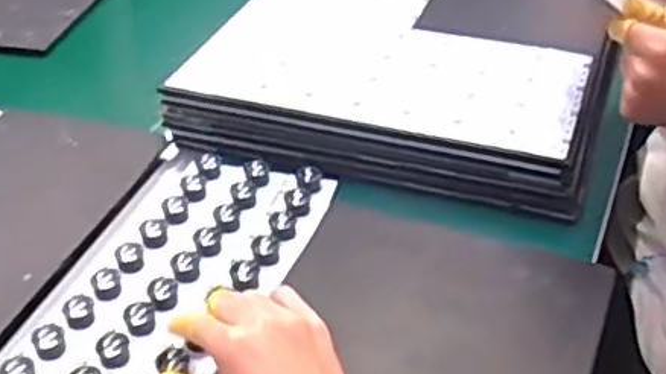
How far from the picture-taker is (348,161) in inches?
29.43

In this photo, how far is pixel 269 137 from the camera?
2.506 feet

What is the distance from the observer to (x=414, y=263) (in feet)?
2.149

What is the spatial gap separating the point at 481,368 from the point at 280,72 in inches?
13.26

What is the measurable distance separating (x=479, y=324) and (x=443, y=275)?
49 mm

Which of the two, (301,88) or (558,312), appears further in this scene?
(301,88)

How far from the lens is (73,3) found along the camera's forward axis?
3.458 feet

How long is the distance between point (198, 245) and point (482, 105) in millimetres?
278

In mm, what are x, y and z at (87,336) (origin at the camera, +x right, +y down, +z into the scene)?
(-169, 103, 595)

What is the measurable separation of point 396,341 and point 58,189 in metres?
0.312

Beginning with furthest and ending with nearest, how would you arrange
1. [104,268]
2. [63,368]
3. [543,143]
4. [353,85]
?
[353,85]
[543,143]
[104,268]
[63,368]

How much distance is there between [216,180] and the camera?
750 mm

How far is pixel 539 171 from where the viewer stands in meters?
0.706

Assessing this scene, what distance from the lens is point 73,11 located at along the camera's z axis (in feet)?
3.429

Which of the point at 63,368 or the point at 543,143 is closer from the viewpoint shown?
the point at 63,368

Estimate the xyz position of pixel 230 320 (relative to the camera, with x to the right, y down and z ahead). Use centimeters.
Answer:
(-6.0, 7.8, 51.0)

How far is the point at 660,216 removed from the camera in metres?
0.857

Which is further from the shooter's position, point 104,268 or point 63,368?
point 104,268

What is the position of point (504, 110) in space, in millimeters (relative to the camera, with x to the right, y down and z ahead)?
(146, -64, 769)

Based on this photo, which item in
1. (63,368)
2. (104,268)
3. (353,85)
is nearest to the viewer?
(63,368)

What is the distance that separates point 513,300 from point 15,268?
1.196ft

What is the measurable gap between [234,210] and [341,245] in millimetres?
94

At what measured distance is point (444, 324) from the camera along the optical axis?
2.013ft
